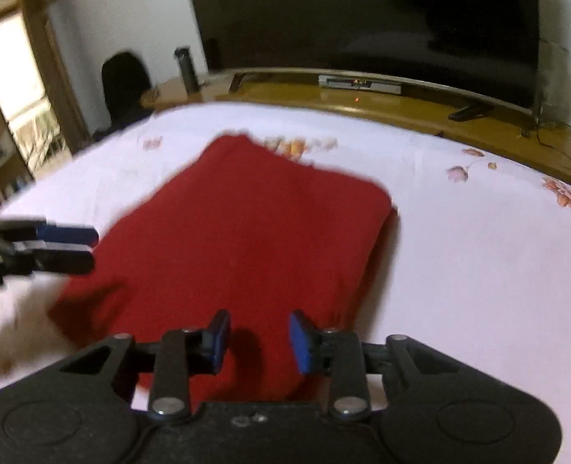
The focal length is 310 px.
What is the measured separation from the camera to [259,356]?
14.9 cm

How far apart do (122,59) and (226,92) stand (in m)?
1.340

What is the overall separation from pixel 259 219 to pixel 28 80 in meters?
3.525

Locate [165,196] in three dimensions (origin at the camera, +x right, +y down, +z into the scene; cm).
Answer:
(-11.4, -3.5, 27.6)

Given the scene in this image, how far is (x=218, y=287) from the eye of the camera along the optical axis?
0.192 meters

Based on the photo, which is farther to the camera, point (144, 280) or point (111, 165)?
point (111, 165)

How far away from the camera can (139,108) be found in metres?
1.874

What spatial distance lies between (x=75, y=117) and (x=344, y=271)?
333.5 centimetres

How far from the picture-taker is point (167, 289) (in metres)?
0.194

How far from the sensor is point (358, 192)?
0.857 feet

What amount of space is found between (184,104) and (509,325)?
1266mm

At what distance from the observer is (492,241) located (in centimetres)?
24.9

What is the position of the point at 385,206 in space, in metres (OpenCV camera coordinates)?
(0.086, -0.023, 0.251)

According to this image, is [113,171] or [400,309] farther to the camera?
[113,171]

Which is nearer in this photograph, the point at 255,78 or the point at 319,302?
the point at 319,302

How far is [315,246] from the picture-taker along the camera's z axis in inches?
8.33

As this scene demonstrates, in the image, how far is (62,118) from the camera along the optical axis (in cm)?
222.2
